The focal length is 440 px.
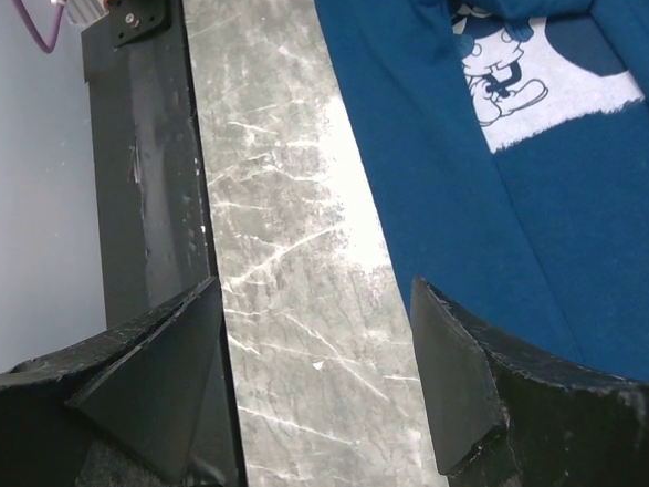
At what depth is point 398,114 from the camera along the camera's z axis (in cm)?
31.1

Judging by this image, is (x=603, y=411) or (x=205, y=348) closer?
(x=603, y=411)

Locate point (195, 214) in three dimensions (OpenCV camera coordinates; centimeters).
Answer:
(-11.1, -2.5, 37.4)

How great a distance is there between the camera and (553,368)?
0.075 m

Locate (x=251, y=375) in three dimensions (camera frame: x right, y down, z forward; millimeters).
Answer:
(-55, 100, 332)

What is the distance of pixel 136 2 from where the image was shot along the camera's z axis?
432mm

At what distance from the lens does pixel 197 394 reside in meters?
0.123

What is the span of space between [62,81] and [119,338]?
19.17 inches

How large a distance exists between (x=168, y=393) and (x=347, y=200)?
0.774ft

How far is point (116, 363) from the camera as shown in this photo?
0.261ft

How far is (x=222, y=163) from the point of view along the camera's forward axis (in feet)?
1.222

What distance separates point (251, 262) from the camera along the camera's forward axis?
347 millimetres

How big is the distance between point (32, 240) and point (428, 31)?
428 millimetres

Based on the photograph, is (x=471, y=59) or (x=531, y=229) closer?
(x=531, y=229)

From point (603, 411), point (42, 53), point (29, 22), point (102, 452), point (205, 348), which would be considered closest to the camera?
point (603, 411)

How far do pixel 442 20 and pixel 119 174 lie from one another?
31.3 cm

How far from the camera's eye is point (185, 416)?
0.113 m

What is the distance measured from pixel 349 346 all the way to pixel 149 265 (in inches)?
7.65

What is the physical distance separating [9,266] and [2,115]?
174 millimetres

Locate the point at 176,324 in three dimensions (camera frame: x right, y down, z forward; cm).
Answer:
(-3.6, 2.0, 10.7)

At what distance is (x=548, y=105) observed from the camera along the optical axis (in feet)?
0.901

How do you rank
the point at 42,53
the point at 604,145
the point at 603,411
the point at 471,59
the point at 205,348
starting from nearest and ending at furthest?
the point at 603,411 → the point at 205,348 → the point at 604,145 → the point at 471,59 → the point at 42,53

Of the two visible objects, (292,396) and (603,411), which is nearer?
(603,411)
